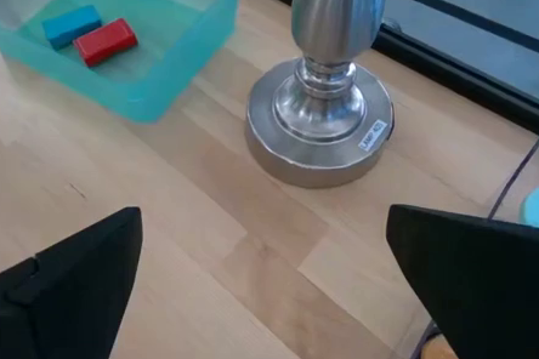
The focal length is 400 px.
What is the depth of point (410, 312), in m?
0.29
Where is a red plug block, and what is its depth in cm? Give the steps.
Pixel: (111, 39)
Endpoints: (80, 54), (131, 29)
Size in the image = √((131 - 80)² + (54 - 29)²) = 57 px
Actual size ≈ 6.2 cm
Depth = focal length × actual size / size in the image = 400 × 6.2 / 57 = 43.5 cm
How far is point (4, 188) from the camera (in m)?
0.36
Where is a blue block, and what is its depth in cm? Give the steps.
Pixel: (66, 27)
Endpoints: (46, 37), (98, 17)
Size in the image = √((98 - 46)² + (37 - 17)²) = 56 px
Actual size ≈ 6.2 cm
Depth = focal length × actual size / size in the image = 400 × 6.2 / 56 = 44.3 cm
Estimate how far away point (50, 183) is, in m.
0.36
